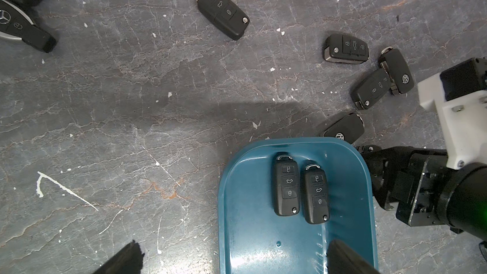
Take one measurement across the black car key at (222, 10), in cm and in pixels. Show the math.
Physical size ~ 3.5 cm
Opposite edges: (212, 23), (231, 1)
Size in the image = sqrt((231 - 212)**2 + (23 - 1)**2) = 29 px
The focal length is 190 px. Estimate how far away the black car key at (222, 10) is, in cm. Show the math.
Distance from the camera = focal length * physical size / size in the image = 190 * 3.5 / 29 = 22.9 cm
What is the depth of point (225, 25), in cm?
23.5
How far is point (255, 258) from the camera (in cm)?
23.9
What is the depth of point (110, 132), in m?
0.217
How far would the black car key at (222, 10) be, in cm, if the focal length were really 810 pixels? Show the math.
Distance from the camera = focal length * physical size / size in the image = 810 * 3.5 / 29 = 97.8 cm
